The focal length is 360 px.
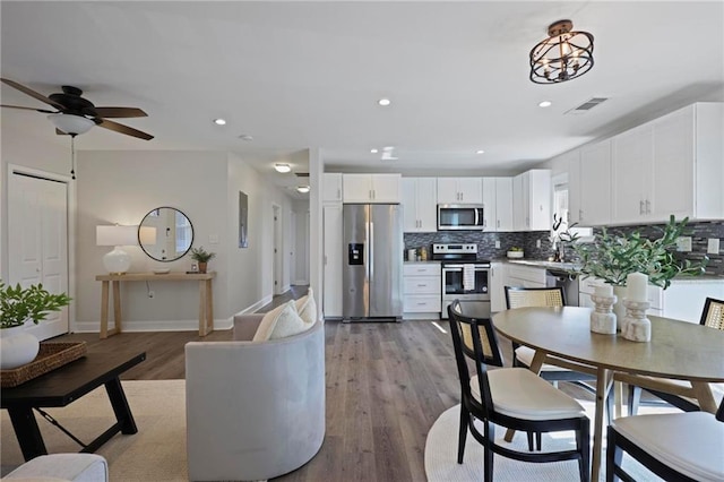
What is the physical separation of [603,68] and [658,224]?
1856 mm

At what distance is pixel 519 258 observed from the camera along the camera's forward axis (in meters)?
5.71

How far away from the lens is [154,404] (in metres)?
2.59

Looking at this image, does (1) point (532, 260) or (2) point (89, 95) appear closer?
(2) point (89, 95)

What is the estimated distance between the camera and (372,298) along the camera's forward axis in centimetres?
515

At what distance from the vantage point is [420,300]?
5.33 m

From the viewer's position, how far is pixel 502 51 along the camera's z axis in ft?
7.38

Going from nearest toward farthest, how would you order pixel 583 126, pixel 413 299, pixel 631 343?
pixel 631 343 → pixel 583 126 → pixel 413 299

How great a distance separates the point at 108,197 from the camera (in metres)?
4.71

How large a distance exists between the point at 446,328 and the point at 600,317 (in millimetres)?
3195

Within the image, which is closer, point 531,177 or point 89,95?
point 89,95

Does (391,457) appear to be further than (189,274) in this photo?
No

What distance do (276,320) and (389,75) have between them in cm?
189

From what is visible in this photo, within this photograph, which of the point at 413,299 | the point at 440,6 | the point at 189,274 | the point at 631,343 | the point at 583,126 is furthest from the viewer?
the point at 413,299

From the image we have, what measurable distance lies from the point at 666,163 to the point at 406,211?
3251 millimetres

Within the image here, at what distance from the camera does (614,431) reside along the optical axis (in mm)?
1349

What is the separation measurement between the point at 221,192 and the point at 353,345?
267 centimetres

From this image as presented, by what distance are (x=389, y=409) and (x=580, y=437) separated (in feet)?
4.28

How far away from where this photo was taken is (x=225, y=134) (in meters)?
3.99

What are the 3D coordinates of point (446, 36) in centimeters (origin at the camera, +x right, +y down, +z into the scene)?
(50, -120, 209)

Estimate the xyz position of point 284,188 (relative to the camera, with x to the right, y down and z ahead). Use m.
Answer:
(-1.76, -1.19, 8.05)

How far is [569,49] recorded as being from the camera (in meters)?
1.99

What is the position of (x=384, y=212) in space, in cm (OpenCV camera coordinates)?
(32, -42, 516)
